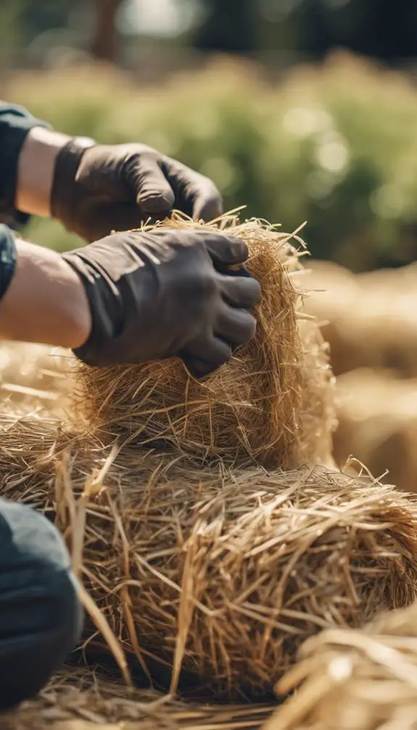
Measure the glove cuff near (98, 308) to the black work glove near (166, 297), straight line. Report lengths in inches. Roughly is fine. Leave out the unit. 2
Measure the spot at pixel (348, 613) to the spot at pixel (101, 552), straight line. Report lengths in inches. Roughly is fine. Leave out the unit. 8
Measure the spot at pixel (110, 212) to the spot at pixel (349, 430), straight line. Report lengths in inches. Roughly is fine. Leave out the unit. 16
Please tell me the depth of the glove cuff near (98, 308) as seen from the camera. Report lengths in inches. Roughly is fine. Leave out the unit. 46
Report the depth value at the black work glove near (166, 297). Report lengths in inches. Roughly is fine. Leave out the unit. 47
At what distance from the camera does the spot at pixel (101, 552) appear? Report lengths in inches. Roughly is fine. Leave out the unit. 46
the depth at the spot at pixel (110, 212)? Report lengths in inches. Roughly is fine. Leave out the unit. 58
